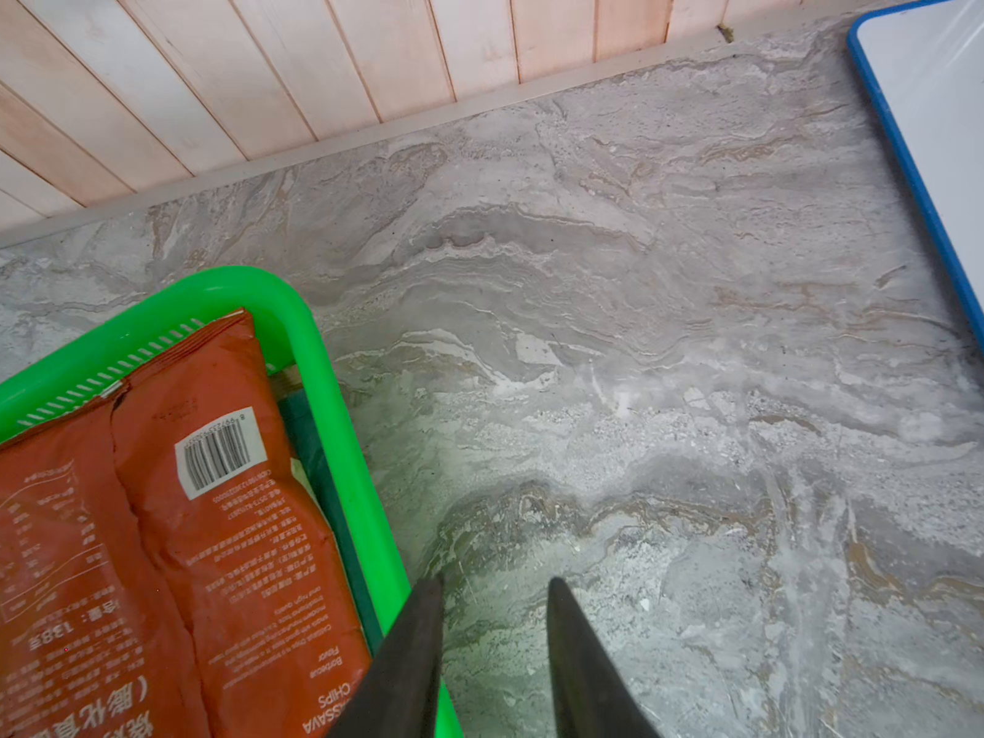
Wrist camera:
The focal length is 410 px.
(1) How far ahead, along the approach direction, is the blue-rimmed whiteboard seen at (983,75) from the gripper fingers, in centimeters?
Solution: ~27.5 cm
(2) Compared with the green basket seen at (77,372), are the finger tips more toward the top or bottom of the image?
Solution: Bottom
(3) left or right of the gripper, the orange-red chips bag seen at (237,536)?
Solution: Left
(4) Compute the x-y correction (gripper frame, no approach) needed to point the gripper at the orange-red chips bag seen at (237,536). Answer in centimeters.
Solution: 14.3 cm to the left, 9.3 cm down
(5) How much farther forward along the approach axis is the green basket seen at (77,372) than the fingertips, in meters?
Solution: ~0.158 m
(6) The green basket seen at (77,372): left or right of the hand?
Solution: Left
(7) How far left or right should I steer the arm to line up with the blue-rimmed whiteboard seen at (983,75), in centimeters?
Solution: 33.3 cm to the right
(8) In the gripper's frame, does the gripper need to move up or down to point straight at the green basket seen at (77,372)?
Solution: Down
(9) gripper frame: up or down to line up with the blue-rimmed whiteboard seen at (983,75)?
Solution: Up
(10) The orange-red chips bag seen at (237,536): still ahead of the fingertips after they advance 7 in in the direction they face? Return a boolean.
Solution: False
